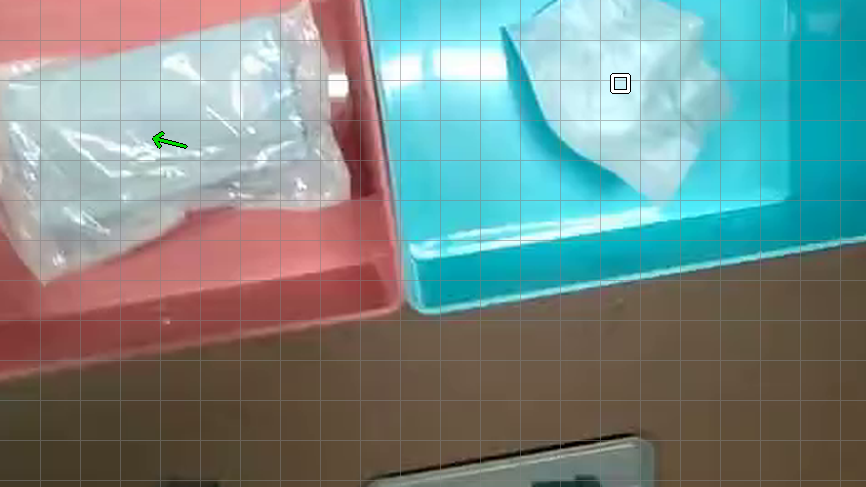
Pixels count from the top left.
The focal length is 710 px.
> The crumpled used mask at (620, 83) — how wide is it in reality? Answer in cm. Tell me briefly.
For the crumpled used mask at (620, 83), the width is 14.0cm.
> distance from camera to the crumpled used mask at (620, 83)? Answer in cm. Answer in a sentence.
By my estimate, the crumpled used mask at (620, 83) is 49.9cm from the camera.
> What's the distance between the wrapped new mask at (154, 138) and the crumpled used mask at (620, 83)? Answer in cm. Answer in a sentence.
The crumpled used mask at (620, 83) lies at a distance from the wrapped new mask at (154, 138) of about 31.8cm.
